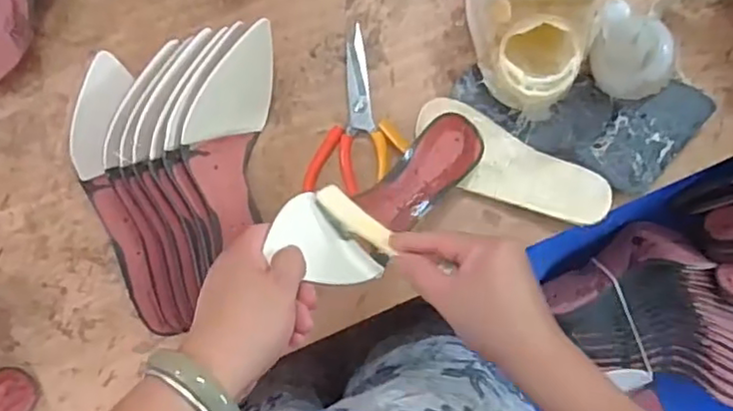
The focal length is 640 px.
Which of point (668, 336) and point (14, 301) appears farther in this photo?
point (668, 336)

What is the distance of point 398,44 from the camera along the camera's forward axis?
59.8cm

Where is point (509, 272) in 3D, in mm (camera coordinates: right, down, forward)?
(92, 43, 412)

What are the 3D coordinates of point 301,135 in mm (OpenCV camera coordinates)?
(-61, -66, 604)

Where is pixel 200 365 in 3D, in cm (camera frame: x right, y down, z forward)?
(-9.2, 8.9, 35.6)

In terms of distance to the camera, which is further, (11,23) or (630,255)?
(630,255)

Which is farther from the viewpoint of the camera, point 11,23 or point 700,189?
point 700,189

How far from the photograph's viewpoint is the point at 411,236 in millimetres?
460

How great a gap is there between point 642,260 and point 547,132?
0.261m

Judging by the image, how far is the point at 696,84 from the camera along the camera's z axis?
0.578 metres

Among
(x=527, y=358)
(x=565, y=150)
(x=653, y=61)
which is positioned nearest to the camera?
(x=527, y=358)

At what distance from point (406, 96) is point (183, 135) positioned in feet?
0.669

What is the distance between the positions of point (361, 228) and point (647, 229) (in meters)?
0.441

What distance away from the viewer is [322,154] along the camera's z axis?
1.964ft

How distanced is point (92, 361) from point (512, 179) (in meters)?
0.433

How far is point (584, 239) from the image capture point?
77.5cm

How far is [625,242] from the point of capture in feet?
2.546

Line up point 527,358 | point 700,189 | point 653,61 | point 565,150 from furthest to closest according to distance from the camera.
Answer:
point 700,189 > point 565,150 > point 653,61 > point 527,358

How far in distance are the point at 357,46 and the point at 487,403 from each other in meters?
0.340

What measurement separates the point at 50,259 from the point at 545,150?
478 mm

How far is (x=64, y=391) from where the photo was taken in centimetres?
61.7

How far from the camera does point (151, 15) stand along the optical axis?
60.0cm

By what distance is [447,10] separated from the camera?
594 mm
